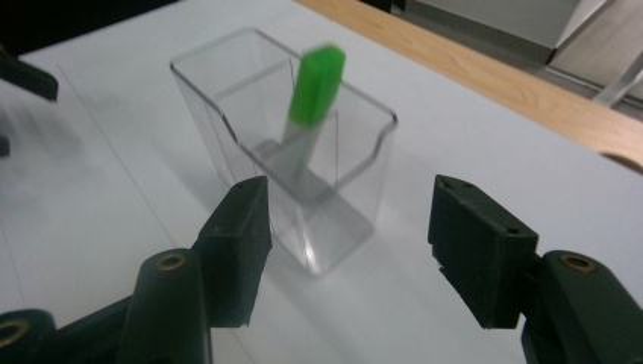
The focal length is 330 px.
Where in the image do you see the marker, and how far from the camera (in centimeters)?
(307, 114), 17.5 centimeters

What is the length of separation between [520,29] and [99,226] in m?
1.798

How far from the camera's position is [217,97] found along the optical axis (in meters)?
0.185

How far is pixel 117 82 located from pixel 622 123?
20.55 inches

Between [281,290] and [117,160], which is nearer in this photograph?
[281,290]

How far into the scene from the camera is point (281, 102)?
0.218 metres

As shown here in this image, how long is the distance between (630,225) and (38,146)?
0.486 m

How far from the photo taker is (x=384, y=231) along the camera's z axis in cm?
23.3

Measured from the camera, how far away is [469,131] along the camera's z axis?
29.3cm

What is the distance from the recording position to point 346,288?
20.9 cm

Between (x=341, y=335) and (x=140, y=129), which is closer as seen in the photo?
(x=341, y=335)

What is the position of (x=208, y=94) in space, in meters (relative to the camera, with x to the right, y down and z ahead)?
(-0.075, -0.058, 0.220)

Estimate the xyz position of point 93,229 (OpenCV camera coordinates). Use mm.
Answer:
(-169, 36, 243)

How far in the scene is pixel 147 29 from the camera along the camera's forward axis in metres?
0.427

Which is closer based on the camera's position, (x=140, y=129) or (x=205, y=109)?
(x=205, y=109)

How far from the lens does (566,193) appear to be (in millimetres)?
248

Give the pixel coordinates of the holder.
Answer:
[284, 143]

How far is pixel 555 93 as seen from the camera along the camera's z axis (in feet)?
1.156

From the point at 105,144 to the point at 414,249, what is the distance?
28.4cm
